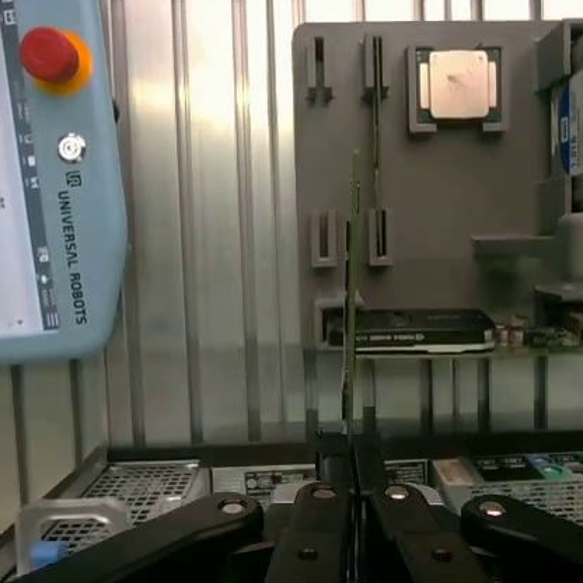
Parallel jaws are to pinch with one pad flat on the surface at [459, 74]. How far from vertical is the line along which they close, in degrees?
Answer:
2
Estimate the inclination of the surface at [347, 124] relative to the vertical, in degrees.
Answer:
89
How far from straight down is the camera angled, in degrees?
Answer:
4
